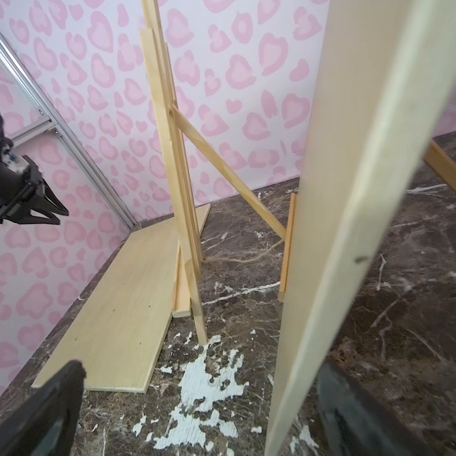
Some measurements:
(1) how far do I still have to push forward to be even with the thin wooden board at pixel <117, 330>
(Unit: centimeters) Roughly is fine. Format: JSON
Solution: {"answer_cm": 29}
(2) Which direction, up or down in its own view, must the hand go to point right at the pale plywood board at pixel <399, 46>? Format: JSON
Solution: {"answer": "up"}
(3) Sideways adjustment for the pale plywood board at pixel <399, 46> (centimeters)? Roughly is fine. Format: JSON Positive means left.
Solution: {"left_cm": -3}
